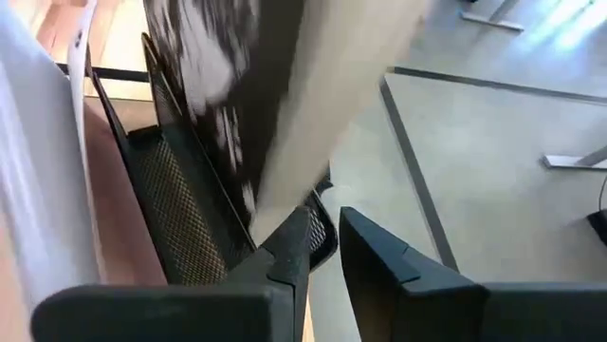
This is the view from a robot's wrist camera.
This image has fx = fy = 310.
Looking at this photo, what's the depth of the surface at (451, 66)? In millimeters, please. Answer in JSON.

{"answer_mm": 2172}

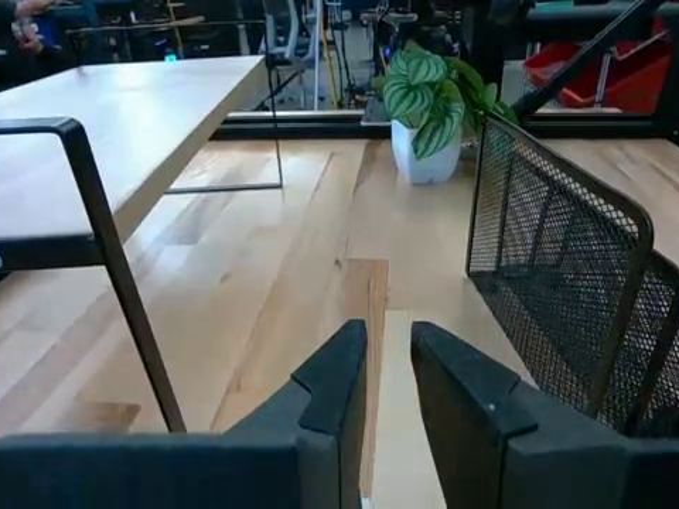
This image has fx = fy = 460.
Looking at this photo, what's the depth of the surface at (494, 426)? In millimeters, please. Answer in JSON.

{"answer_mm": 61}

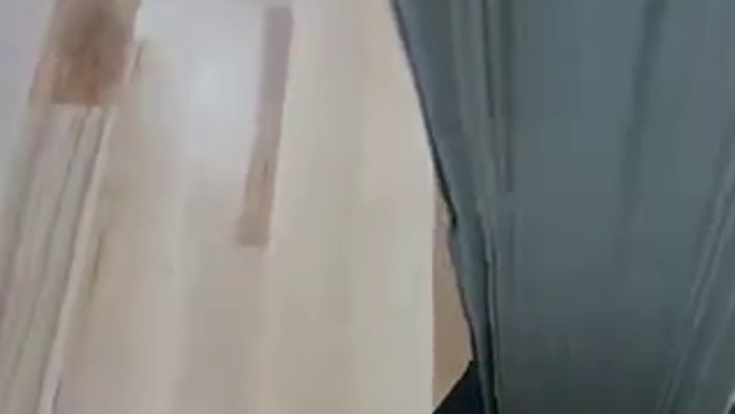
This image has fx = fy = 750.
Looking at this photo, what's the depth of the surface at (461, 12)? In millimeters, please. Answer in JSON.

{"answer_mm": 56}

